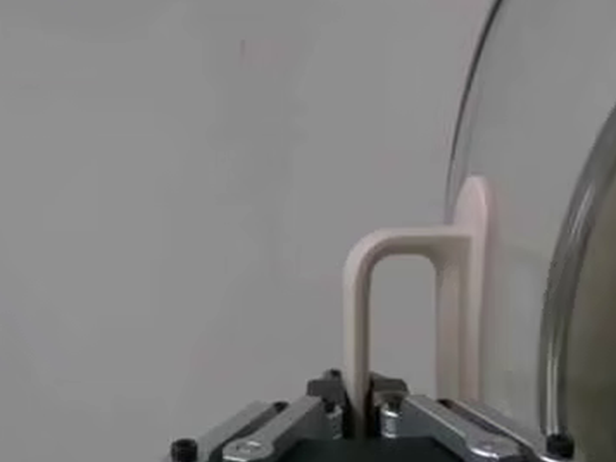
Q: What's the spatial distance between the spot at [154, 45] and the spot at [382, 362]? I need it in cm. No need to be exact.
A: 37 centimetres
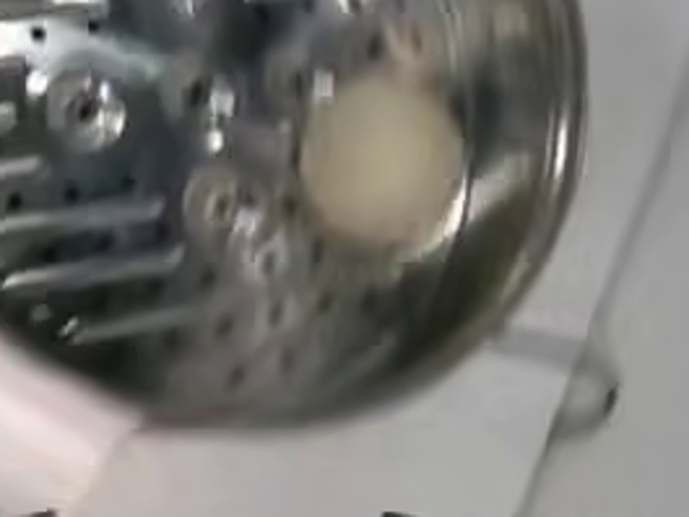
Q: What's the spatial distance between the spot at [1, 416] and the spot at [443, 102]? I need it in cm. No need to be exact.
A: 28 centimetres
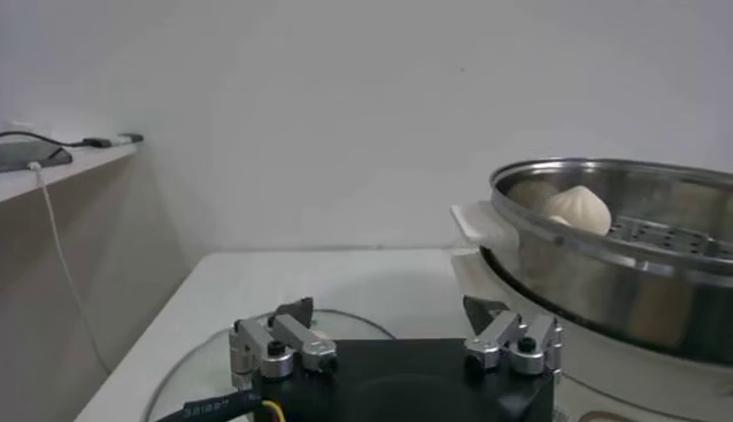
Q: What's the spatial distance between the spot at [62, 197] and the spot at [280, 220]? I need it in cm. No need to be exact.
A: 39 centimetres
